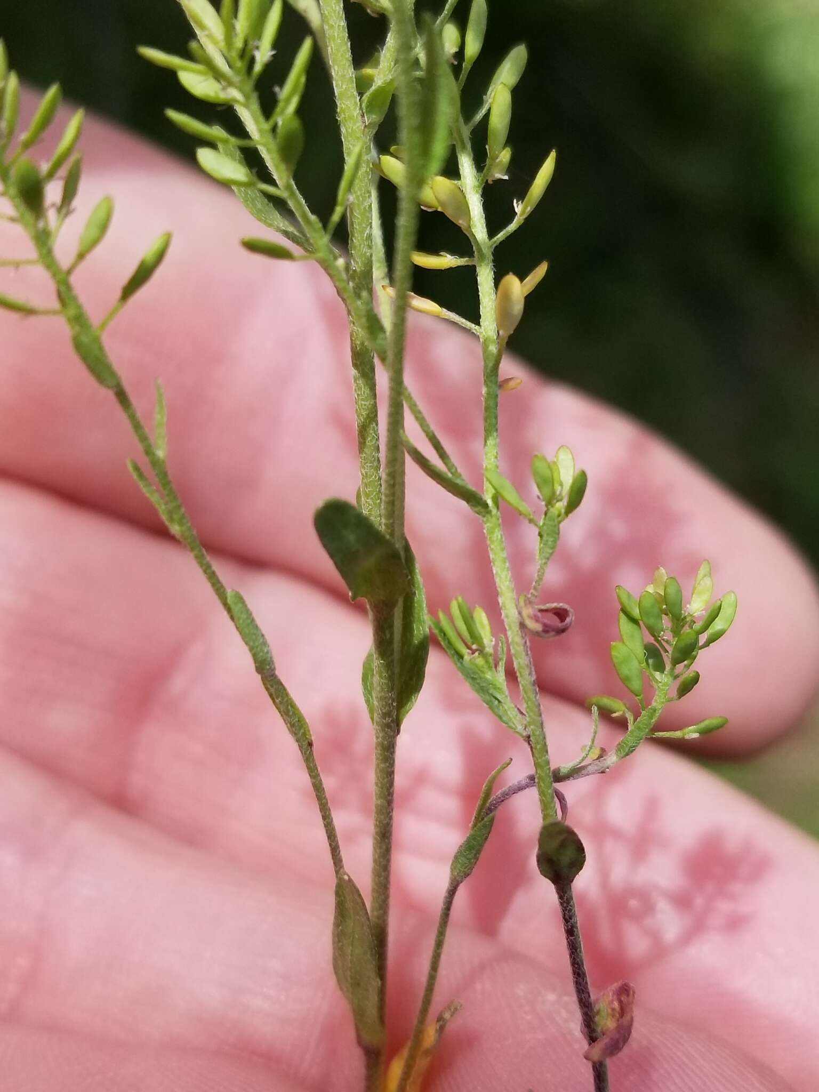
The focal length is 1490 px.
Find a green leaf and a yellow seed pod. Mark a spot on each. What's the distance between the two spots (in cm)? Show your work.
Green leaf: pixel (357, 961), depth ~ 10.5 cm
Yellow seed pod: pixel (538, 186), depth ~ 9.0 cm
Offset across the image ~ 5.2 cm
Depth offset = 10.5 - 9.0 = 1.5 cm
Straight-line distance = sqrt(offset across the image**2 + depth offset**2) = sqrt(5.2**2 + 1.5**2) = 5.4 cm
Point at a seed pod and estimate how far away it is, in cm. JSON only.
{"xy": [499, 121], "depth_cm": 9.0}
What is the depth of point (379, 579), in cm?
8.7
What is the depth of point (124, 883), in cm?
13.6
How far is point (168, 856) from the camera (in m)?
0.138
